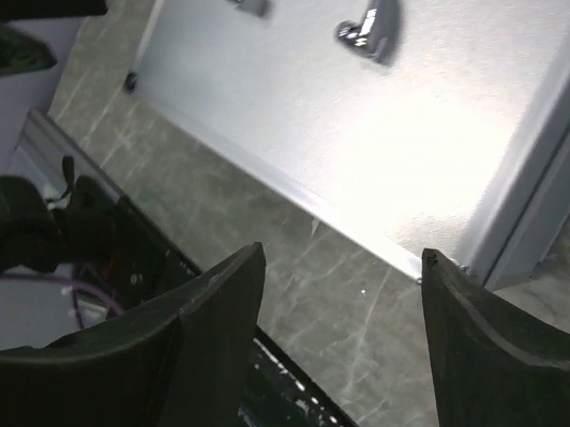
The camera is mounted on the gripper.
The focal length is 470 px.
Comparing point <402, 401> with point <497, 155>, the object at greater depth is point <402, 401>.
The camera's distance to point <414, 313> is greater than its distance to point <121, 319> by 0.250 m.
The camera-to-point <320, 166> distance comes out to 0.209 m.
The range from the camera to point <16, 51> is 0.257 m.
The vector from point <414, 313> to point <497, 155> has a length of 0.209 m.
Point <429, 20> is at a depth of 0.179 m.
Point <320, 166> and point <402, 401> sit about 0.224 m from each other.
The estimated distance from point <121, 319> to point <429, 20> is 0.158 m.
